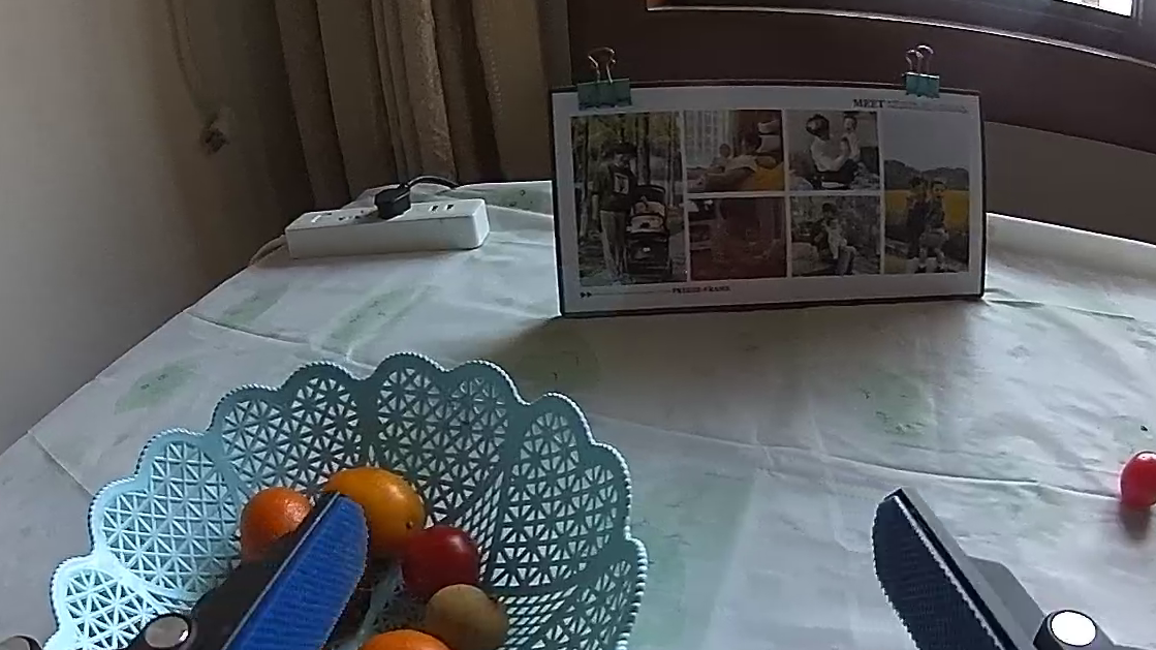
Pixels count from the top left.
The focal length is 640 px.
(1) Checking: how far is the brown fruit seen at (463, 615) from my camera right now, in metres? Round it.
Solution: About 0.19 metres from the camera.
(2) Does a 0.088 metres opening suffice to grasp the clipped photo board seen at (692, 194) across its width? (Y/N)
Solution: N
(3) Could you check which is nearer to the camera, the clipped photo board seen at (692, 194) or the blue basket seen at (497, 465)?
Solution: The blue basket.
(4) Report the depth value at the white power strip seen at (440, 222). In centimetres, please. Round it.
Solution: 51 centimetres, roughly.
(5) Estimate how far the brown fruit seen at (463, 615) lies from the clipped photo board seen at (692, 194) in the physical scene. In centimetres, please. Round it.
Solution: approx 28 centimetres
